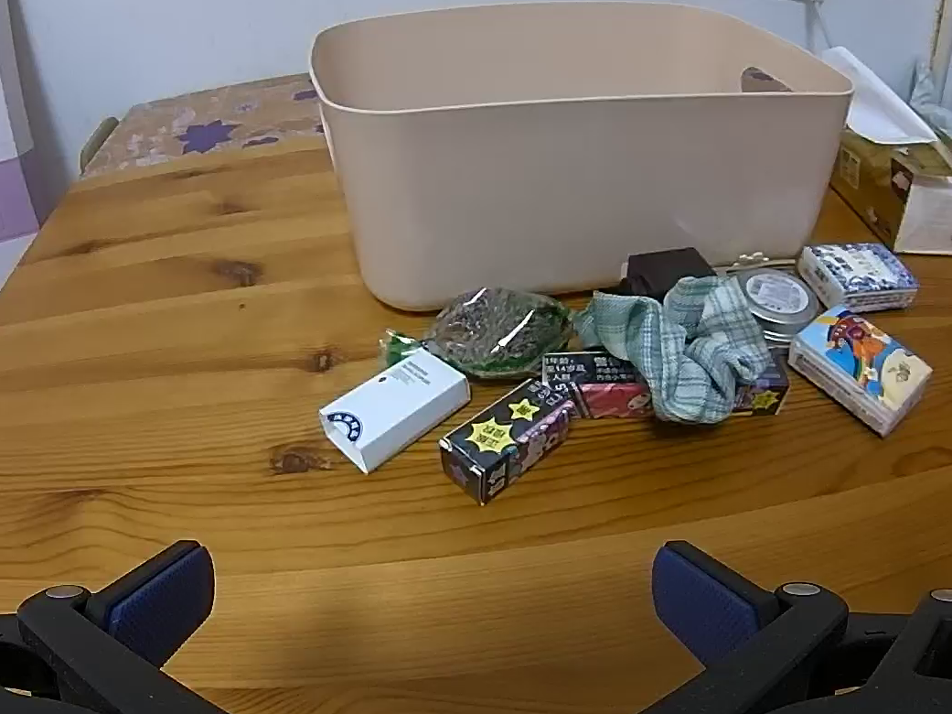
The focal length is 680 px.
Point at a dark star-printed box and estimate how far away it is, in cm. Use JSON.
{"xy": [508, 438], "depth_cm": 26.2}
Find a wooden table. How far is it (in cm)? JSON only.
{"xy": [144, 353], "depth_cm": 35.4}
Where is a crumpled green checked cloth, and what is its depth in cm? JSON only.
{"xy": [698, 349], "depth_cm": 25.7}
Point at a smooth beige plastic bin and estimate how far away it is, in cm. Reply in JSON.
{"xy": [574, 170], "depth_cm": 29.4}
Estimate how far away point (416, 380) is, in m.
0.30
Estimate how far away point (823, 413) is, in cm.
28.9
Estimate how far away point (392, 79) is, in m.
0.44
